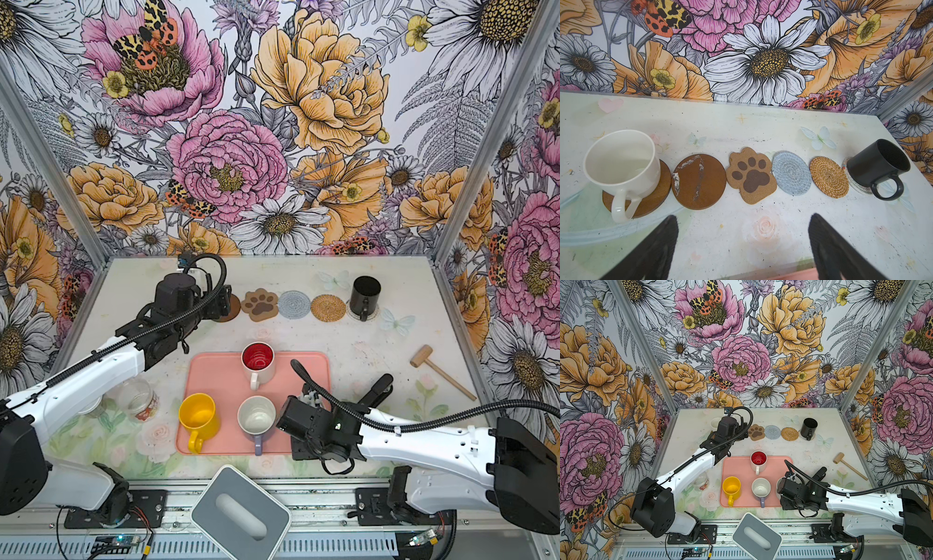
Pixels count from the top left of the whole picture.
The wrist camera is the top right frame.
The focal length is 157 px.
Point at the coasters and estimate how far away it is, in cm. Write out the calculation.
Pixel: (752, 175)
Edges: (737, 152), (764, 197)
Apparent size = √((764 - 737)² + (197 - 152)²) = 52 px
Physical size ≈ 11.5 cm
Distance = focal length × physical size / apparent size = 157 × 11.5 / 52 = 34.7 cm
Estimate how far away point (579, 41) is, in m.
0.33
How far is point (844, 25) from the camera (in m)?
0.38
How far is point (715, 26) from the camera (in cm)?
34.7
